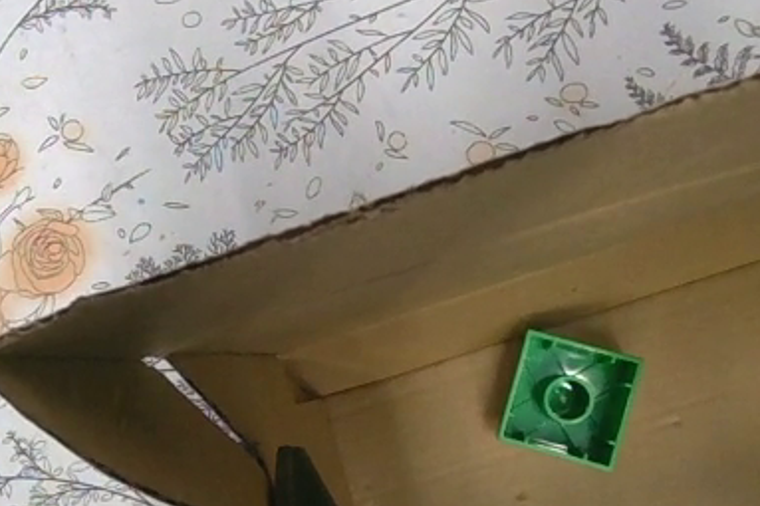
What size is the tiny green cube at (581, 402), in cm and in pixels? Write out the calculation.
Actual size ≈ 3.1 cm
Opposite edges: (513, 384), (626, 415)
Size in pixels = √((626 − 513)² + (415 − 384)²) = 117 px
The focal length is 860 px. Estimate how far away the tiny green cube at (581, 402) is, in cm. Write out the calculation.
Depth = focal length × actual size ÷ size in pixels = 860 × 3.1 ÷ 117 = 22.8 cm
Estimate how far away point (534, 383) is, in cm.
24.4
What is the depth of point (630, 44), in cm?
26.3
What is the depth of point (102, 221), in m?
0.288
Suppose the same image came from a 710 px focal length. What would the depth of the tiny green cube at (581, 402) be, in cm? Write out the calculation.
Depth = focal length × actual size ÷ size in pixels = 710 × 3.1 ÷ 117 = 18.8 cm
